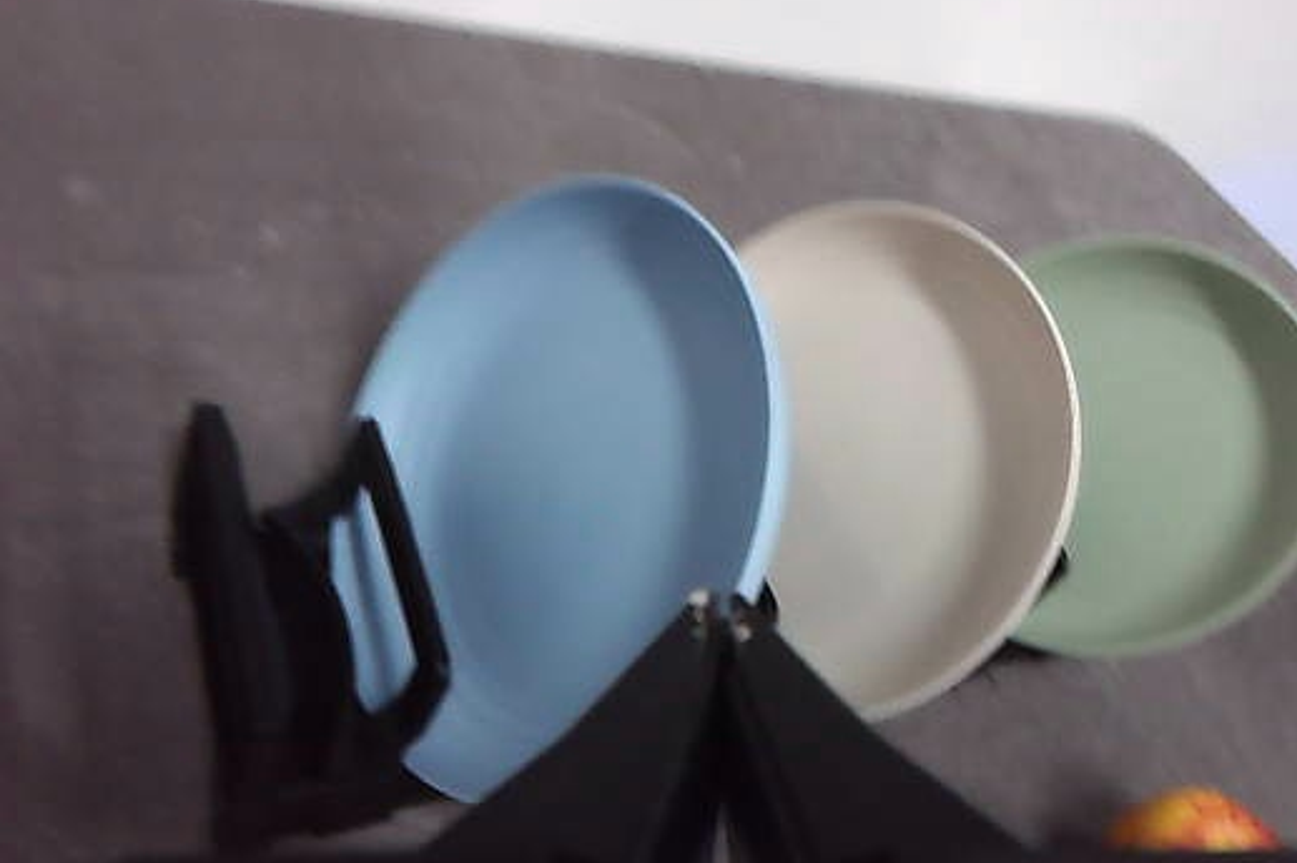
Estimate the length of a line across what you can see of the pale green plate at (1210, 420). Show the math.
True size: about 18.8 cm
Edges: (1175, 645), (1184, 243)
Apparent size = sqrt((1184 - 1175)^2 + (645 - 243)^2) = 402 px
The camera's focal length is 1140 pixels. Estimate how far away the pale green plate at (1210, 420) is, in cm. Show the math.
Distance from the camera = focal length * true size / apparent size = 1140 * 18.8 / 402 = 53.3 cm
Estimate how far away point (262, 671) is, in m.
0.32
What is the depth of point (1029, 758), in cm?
50.5
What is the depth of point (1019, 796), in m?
0.49
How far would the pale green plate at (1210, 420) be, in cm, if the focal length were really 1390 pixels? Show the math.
Distance from the camera = focal length * true size / apparent size = 1390 * 18.8 / 402 = 65.0 cm
